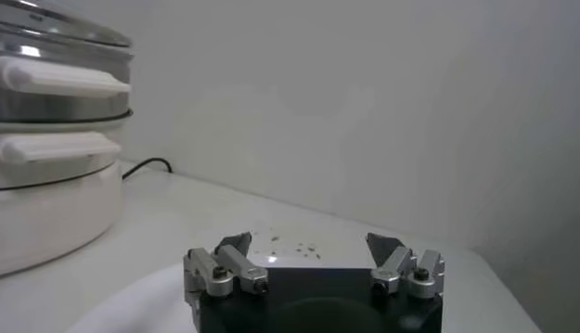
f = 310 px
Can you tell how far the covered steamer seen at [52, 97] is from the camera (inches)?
10.4 inches.
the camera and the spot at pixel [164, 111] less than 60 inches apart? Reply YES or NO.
YES.
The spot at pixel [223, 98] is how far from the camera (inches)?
23.6 inches.
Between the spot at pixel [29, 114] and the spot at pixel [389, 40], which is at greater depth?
The spot at pixel [389, 40].
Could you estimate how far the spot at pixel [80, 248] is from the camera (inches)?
13.5 inches.
